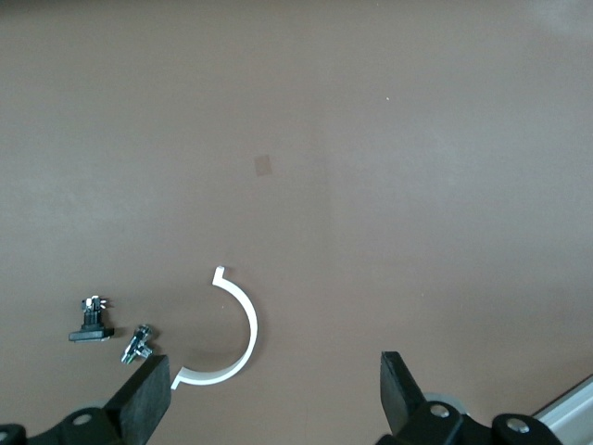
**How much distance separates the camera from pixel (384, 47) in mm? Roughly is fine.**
541 mm

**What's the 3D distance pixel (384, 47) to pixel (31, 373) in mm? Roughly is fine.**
735 mm

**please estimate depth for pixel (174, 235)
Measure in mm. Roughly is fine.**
546 mm

